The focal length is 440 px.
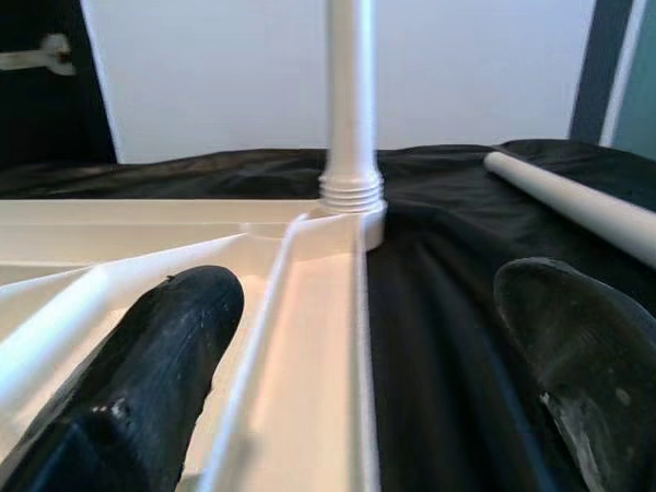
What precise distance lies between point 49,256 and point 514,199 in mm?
427

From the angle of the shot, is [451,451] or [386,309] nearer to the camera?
[451,451]

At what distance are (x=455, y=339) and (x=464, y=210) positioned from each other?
22.4cm

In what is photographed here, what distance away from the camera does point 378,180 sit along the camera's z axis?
1.207ft

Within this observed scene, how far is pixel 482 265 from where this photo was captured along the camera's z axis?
299 millimetres

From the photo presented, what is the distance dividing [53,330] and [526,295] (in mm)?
231

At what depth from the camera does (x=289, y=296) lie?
277 mm

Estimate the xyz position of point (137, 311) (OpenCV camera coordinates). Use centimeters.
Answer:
(-3.1, 1.1, 7.2)

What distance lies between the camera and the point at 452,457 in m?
0.163

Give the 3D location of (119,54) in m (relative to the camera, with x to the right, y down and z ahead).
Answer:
(-0.319, -0.294, 0.666)

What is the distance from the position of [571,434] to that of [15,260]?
1.242 feet

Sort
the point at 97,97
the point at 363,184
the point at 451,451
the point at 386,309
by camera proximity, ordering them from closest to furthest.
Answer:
the point at 451,451, the point at 386,309, the point at 363,184, the point at 97,97

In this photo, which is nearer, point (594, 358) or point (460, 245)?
point (594, 358)

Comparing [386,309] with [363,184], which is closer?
[386,309]

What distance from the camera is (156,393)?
6.3cm

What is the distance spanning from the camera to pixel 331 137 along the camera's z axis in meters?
0.361

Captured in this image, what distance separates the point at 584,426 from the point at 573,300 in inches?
0.83

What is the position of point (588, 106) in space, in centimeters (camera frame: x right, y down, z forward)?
(46.8, -25.0, 77.0)

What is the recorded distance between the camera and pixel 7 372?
0.642 ft

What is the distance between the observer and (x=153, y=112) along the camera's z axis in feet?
2.284

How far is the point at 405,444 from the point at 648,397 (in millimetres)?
123

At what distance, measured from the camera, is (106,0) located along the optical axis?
25.22 inches

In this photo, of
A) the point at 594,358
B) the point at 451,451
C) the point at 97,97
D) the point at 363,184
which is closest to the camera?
the point at 594,358
